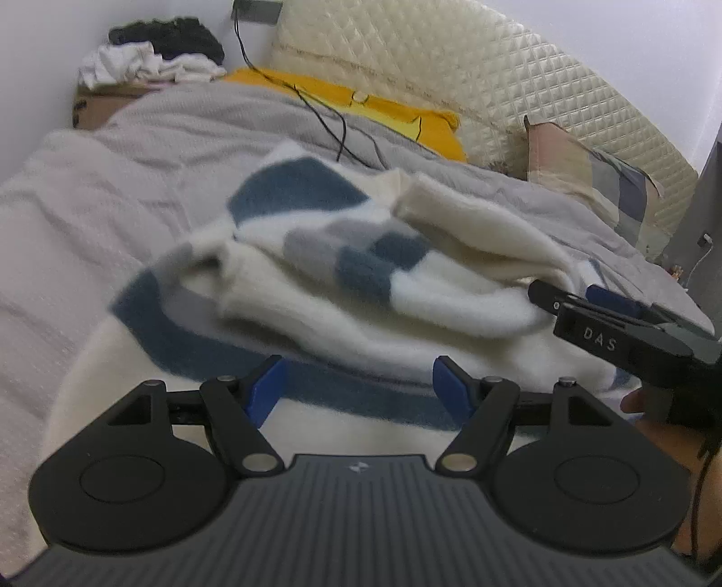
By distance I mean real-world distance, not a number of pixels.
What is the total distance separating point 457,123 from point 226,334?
3.302 ft

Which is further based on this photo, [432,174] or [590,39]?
[590,39]

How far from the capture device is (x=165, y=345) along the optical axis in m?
0.164

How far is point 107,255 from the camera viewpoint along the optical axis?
21.6 centimetres

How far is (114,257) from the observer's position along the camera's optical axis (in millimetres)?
218

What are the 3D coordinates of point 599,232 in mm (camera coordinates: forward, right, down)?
(731, 634, -133)

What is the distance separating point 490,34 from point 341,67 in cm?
49.9

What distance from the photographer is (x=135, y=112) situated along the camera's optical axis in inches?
17.69

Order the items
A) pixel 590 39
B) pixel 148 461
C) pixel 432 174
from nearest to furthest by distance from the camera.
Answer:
pixel 148 461 → pixel 432 174 → pixel 590 39

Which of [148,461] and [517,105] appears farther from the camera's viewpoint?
[517,105]

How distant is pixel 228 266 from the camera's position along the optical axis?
189 mm

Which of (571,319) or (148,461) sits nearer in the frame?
(148,461)

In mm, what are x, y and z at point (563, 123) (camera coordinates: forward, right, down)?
(927, 705, -551)

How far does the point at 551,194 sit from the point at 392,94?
56.5cm

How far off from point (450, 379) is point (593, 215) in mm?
894

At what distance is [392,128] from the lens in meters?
0.696

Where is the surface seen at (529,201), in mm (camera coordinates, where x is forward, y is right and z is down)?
(665, 372, -179)

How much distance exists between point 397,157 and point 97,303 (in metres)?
0.546

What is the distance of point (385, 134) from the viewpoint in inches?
25.34

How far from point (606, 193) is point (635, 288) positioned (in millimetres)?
477

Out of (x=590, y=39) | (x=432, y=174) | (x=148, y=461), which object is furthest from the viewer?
(x=590, y=39)

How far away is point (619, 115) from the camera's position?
86.5cm

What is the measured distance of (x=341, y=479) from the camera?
0.056 m
